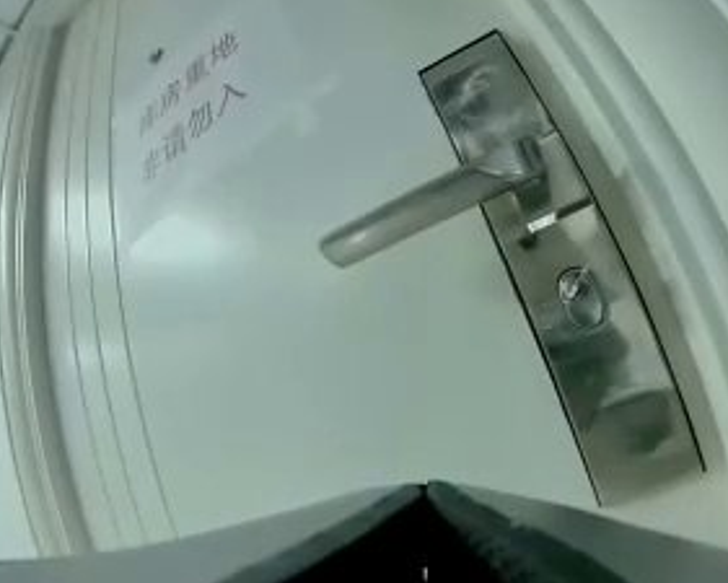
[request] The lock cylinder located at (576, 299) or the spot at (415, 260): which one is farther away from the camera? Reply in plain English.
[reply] The spot at (415, 260) sits farther back.
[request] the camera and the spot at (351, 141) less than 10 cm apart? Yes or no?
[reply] No.
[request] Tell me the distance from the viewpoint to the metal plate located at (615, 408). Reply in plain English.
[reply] Approximately 19.1 cm.
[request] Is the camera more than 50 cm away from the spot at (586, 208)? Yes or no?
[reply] No.
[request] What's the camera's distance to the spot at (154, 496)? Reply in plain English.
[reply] 41.6 cm from the camera.
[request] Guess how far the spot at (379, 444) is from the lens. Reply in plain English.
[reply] Maybe 27.4 cm.
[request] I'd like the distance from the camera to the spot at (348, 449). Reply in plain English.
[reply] The camera is 28.7 cm from the spot at (348, 449).
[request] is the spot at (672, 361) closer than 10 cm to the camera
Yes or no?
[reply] No.
